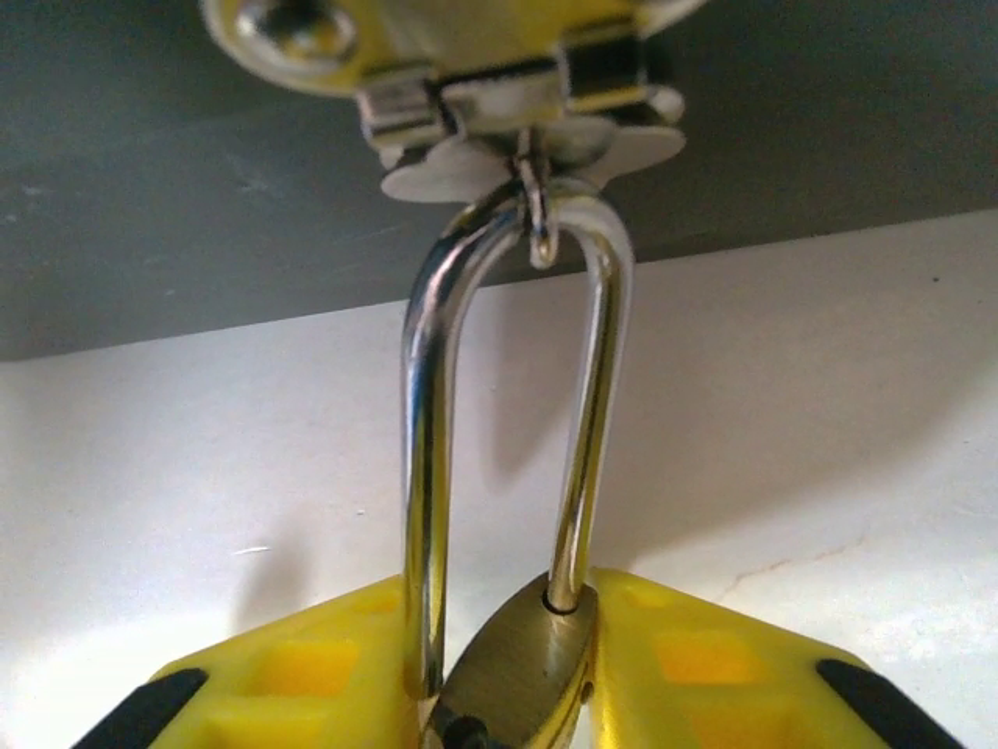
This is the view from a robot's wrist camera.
Q1. Suppose the image is mirrored top-to-bottom; is the small brass padlock @ x=527, y=663 then positioned lower in it than the silver clasp @ x=499, y=100?
A1. no

Q2. Suppose the small brass padlock @ x=527, y=663 and the silver clasp @ x=499, y=100 traded spots. Would the small brass padlock @ x=527, y=663 then be nearer the camera than the silver clasp @ x=499, y=100?
A2. yes

